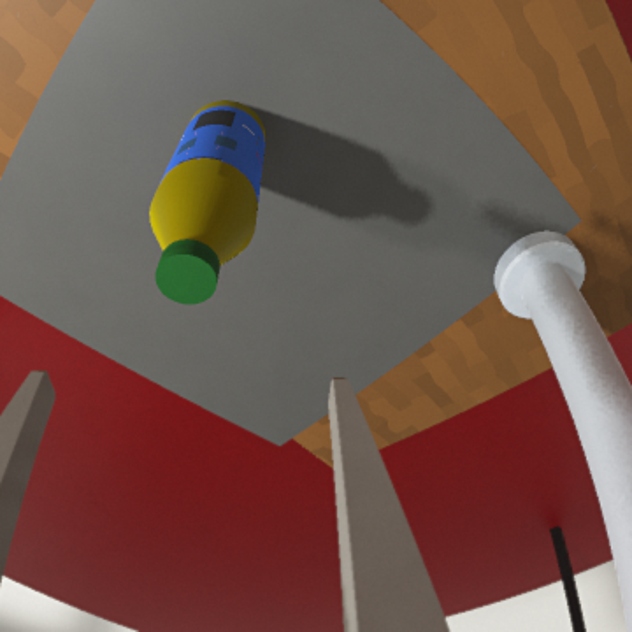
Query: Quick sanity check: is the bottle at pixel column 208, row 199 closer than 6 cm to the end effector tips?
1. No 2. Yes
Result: 1
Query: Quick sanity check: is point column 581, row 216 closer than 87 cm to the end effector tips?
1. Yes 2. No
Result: 1
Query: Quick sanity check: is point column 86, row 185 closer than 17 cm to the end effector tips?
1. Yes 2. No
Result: 2
